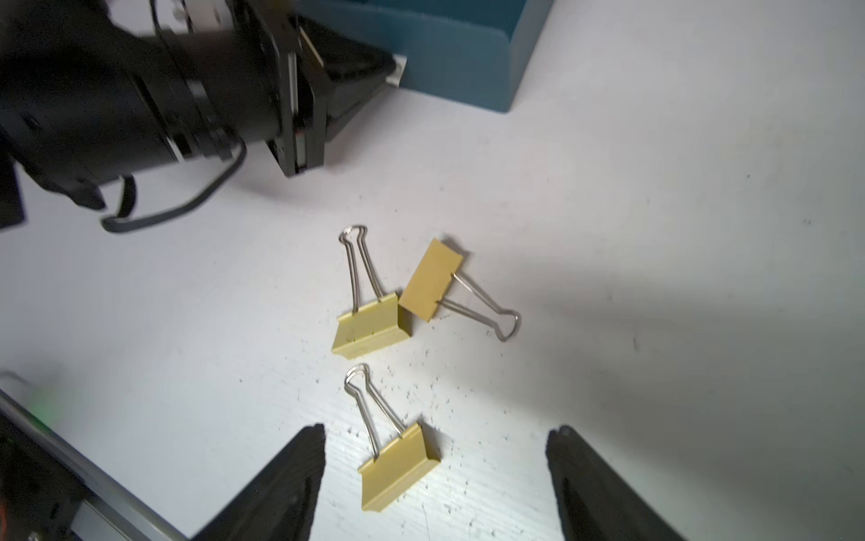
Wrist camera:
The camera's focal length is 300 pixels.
Along the gripper's pointing direction, the yellow clip @ (x=398, y=466) lies ahead of the fingertips by 5.7 cm.
Relative to my fingers, the yellow clip @ (x=398, y=466) is on my left.
In the wrist view, the vertical jog that puts the tool tip in line with the yellow clip @ (x=398, y=466) is 10.3 cm down.
